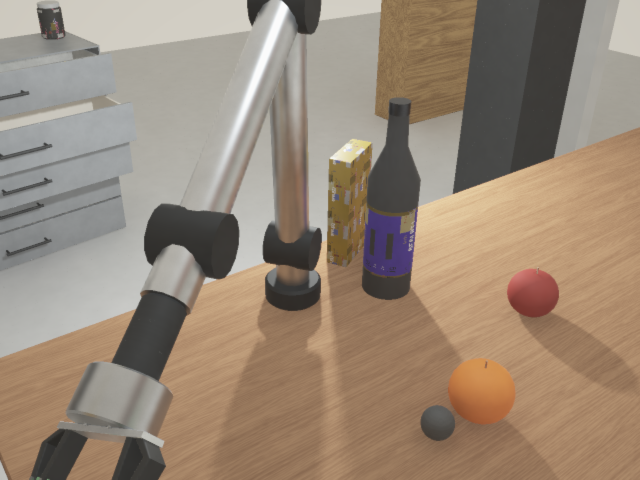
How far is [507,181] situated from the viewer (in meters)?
1.397

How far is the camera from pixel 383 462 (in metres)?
0.746

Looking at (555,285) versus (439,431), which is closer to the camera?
(439,431)

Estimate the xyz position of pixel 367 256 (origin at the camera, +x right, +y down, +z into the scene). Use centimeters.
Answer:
(7.1, 2.5, 100.2)

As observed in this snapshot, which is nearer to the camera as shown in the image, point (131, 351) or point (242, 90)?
point (131, 351)

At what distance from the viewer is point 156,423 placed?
55.3cm

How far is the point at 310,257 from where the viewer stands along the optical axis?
0.950m

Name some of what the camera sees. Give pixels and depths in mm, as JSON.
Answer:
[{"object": "bottle", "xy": [391, 211], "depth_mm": 942}, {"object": "box", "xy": [347, 201], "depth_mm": 1036}]

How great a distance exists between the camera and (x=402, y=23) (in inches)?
138.13

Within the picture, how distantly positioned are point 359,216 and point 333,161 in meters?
0.125

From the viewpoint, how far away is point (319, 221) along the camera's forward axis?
276.5 cm

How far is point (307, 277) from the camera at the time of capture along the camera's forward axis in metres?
0.992

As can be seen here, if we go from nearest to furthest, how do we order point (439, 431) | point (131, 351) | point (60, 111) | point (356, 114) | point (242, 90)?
point (131, 351) → point (242, 90) → point (439, 431) → point (60, 111) → point (356, 114)

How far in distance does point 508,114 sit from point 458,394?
1.569 metres

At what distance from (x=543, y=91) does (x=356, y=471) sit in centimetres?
173.1

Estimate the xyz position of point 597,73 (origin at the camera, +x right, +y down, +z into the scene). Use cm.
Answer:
(117.4, -70.4, 281.9)

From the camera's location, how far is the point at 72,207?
249.2 centimetres

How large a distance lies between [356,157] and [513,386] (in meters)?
0.420
